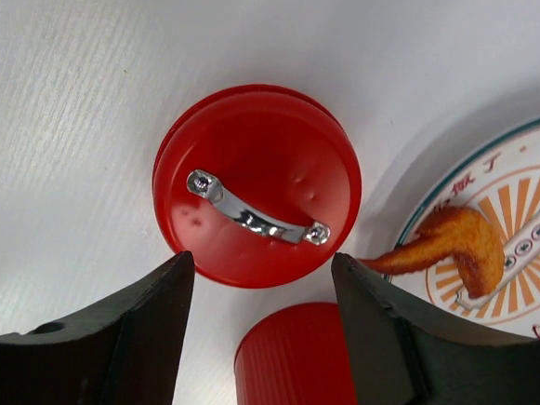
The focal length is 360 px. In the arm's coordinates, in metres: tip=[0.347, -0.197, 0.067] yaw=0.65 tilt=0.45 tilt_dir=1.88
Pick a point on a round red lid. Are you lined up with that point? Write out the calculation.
Round red lid: pixel (256, 177)
Where the gripper would land: (258, 238)
Gap right in the picture ≈ 0.001 m
Gap up in the picture ≈ 0.026 m
Picture right, in the arm's axes = (cos(yaw), sin(yaw)) = (cos(0.65), sin(0.65)) = (0.796, 0.605)
Picture up, in the arm's axes = (-sin(yaw), cos(yaw)) = (-0.605, 0.796)
Move = gap right · picture right + gap up · picture up = 0.001 · (0.796, 0.605) + 0.026 · (-0.605, 0.796) = (-0.015, 0.021) m
Goal = tip + move = (0.347, -0.197) + (-0.015, 0.021) = (0.332, -0.176) m
Length of the move = √((-0.015)² + 0.021²) = 0.026 m
Lined up (within 0.02 m)? 0.026 ≥ 0.02, so no
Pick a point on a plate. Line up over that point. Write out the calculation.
Plate: pixel (513, 179)
Where the gripper would land: (258, 238)
Gap right in the picture ≈ 0.157 m
Gap up in the picture ≈ 0.012 m
Picture right, in the arm's axes = (cos(yaw), sin(yaw)) = (cos(0.65), sin(0.65)) = (0.796, 0.605)
Picture up, in the arm's axes = (-sin(yaw), cos(yaw)) = (-0.605, 0.796)
Move = gap right · picture right + gap up · picture up = 0.157 · (0.796, 0.605) + 0.012 · (-0.605, 0.796) = (0.118, 0.105) m
Goal = tip + move = (0.347, -0.197) + (0.118, 0.105) = (0.465, -0.092) m
Length of the move = √(0.118² + 0.105²) = 0.158 m
Lined up already (within 0.02 m)? 0.158 ≥ 0.02, so no
